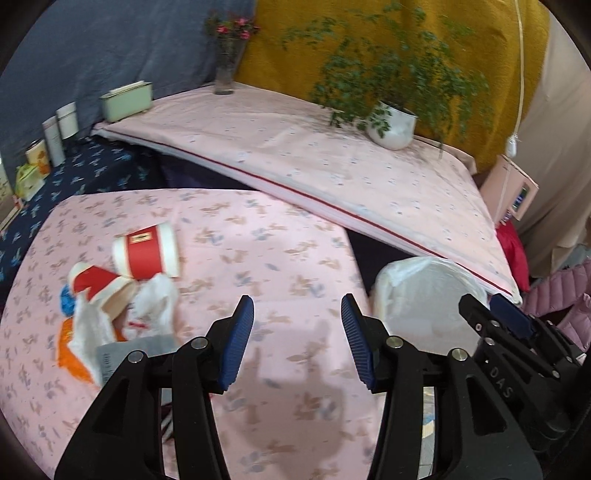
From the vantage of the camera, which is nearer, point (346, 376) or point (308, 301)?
point (346, 376)

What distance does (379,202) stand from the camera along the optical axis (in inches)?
15.92

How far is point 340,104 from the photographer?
53.5 cm

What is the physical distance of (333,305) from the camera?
0.28 meters

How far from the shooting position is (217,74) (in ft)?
2.60

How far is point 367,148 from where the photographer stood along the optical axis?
0.61 m

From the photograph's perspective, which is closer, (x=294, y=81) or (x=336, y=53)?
(x=336, y=53)

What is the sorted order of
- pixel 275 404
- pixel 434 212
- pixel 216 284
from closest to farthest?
pixel 275 404
pixel 216 284
pixel 434 212

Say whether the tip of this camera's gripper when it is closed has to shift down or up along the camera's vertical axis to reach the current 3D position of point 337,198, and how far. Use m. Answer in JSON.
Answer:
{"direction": "up", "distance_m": 0.107}

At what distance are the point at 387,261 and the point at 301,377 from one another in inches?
10.76

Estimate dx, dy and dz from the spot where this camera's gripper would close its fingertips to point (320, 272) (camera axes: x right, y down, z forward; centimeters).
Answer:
(3.4, 1.1, 18.5)

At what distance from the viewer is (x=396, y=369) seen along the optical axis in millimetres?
62

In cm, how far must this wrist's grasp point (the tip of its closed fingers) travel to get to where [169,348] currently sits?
14.3

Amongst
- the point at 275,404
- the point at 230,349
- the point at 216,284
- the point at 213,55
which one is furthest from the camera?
the point at 213,55

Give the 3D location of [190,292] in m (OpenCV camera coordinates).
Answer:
(-0.135, 0.067, 0.261)

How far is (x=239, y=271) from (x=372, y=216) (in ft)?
0.77

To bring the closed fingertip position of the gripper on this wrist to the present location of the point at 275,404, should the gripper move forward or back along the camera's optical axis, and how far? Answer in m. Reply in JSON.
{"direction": "forward", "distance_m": 0.059}

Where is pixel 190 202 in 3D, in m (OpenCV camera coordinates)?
(-0.187, -0.065, 0.369)

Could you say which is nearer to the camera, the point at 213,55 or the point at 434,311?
the point at 434,311

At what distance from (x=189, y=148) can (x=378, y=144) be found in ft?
1.80

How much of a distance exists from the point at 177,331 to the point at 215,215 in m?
0.20

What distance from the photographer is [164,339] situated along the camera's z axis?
0.18 m

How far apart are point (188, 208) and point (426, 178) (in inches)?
23.63

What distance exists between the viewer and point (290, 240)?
349 mm

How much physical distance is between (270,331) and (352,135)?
0.64 meters

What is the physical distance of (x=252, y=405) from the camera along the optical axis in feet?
0.61

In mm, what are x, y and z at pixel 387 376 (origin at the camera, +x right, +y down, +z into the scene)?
(31, 47, 64)
